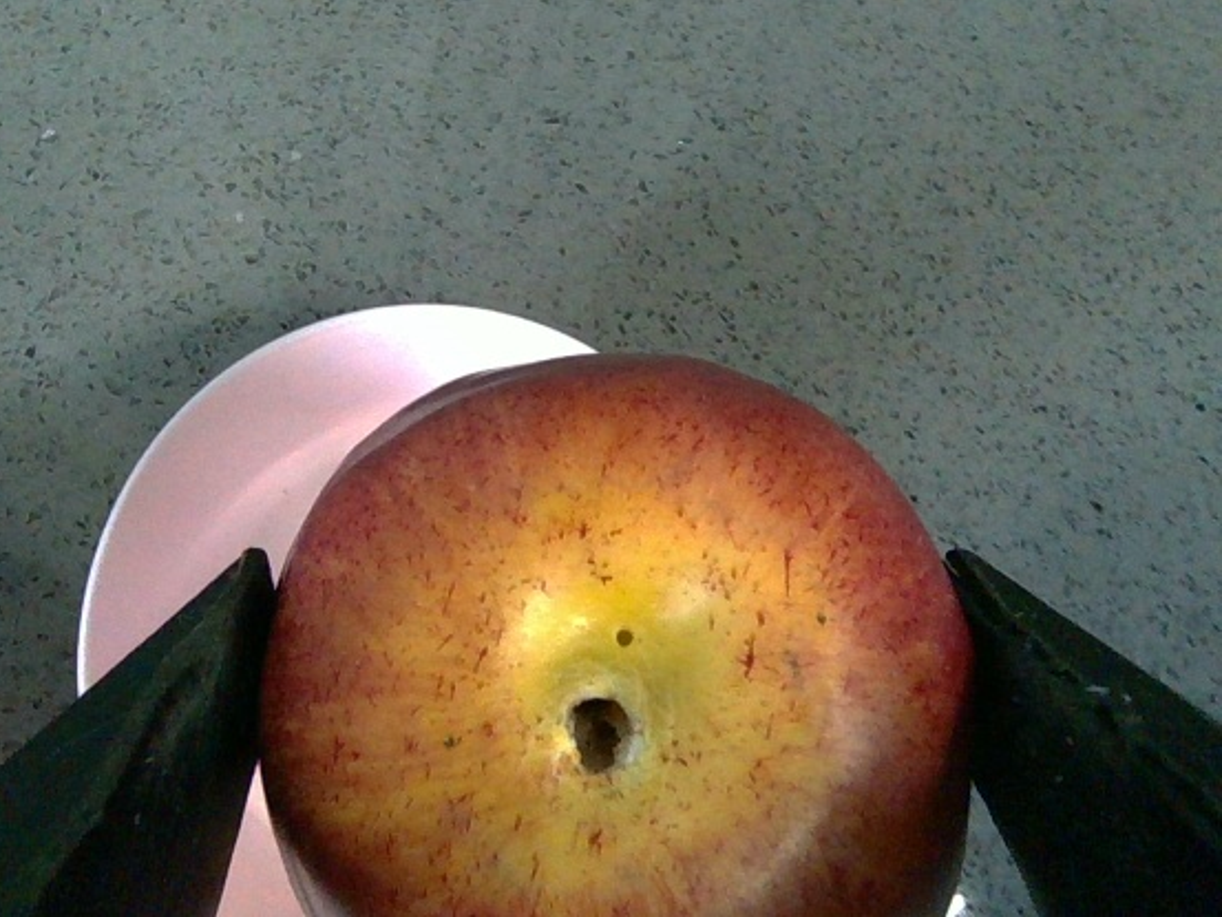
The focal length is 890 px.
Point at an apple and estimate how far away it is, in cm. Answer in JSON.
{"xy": [619, 646], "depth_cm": 7.4}
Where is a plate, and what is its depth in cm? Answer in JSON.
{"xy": [233, 473], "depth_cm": 16.5}
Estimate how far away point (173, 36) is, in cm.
23.1
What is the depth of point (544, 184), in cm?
23.8
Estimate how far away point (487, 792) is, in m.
0.070
